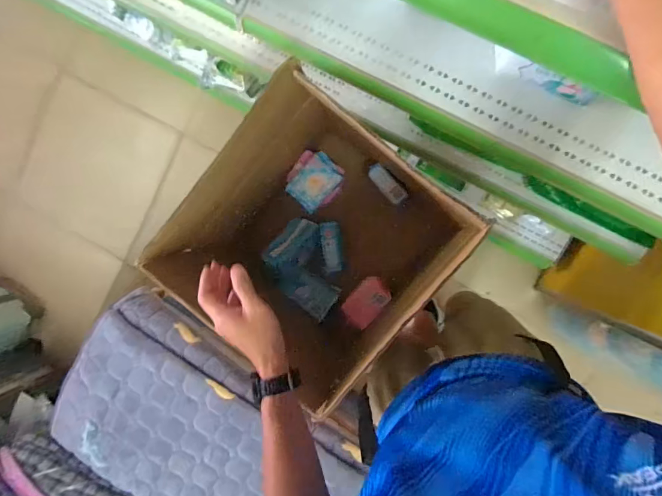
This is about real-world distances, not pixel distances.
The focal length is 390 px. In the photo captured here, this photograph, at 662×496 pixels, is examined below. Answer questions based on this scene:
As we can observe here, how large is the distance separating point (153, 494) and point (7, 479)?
0.414 metres

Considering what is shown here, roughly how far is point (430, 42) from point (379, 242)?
1.600ft

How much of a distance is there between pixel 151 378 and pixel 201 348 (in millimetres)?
148

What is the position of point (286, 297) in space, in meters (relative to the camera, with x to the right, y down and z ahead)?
(-0.111, 0.124, 0.992)

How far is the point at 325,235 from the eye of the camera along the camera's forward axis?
3.189ft

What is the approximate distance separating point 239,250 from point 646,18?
773 mm

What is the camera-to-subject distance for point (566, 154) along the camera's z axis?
587 mm

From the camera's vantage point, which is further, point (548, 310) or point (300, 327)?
point (548, 310)

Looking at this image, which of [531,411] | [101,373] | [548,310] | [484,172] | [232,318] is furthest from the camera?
[548,310]

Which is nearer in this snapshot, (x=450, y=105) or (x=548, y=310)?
(x=450, y=105)

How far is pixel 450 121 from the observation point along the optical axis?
619mm

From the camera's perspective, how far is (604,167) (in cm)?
57.9

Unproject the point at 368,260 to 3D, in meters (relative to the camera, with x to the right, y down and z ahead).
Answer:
(0.095, 0.031, 0.996)

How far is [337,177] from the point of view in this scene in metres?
0.928

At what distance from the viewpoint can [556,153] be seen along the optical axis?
58.7cm

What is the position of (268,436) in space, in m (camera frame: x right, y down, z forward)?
(-0.076, 0.229, 0.478)

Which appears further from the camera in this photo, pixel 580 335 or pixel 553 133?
pixel 580 335

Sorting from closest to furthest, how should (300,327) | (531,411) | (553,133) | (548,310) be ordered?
(531,411) < (553,133) < (300,327) < (548,310)

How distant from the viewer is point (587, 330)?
104.8cm

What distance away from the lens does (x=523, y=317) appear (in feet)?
4.244

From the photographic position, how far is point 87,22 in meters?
1.583

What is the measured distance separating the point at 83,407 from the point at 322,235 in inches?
33.29

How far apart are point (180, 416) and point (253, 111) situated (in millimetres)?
848
